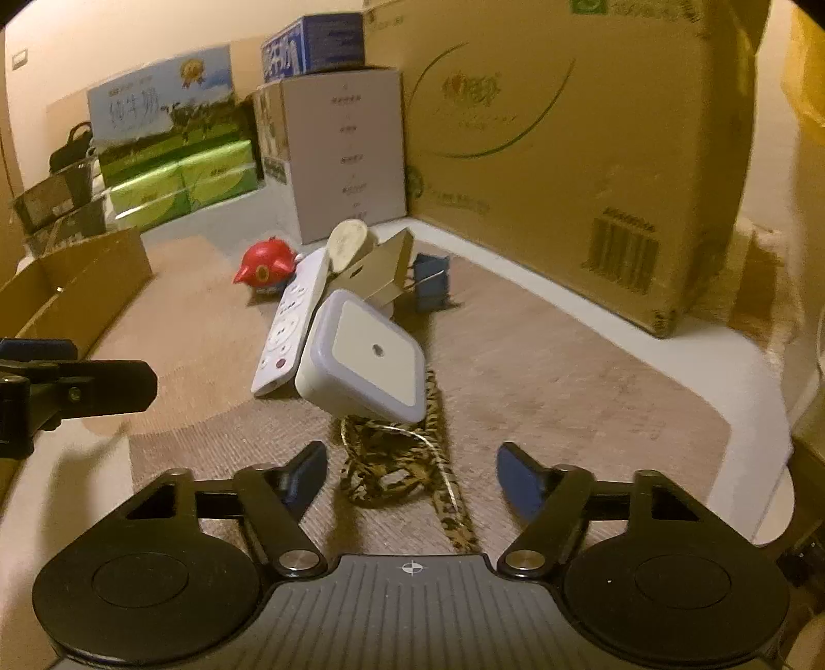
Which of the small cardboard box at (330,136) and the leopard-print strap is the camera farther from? small cardboard box
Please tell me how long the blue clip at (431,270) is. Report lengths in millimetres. 41
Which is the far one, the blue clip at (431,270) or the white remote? blue clip
